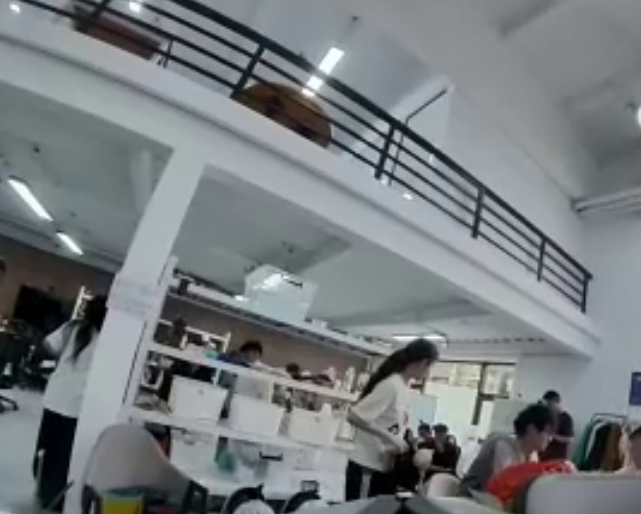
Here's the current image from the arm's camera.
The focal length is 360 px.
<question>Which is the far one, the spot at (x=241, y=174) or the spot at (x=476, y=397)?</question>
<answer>The spot at (x=476, y=397).</answer>
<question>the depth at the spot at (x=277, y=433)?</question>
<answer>2.31 m.</answer>
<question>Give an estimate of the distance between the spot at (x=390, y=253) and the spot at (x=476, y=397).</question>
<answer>3.83 m.</answer>
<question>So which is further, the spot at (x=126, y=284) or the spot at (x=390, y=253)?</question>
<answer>The spot at (x=390, y=253).</answer>
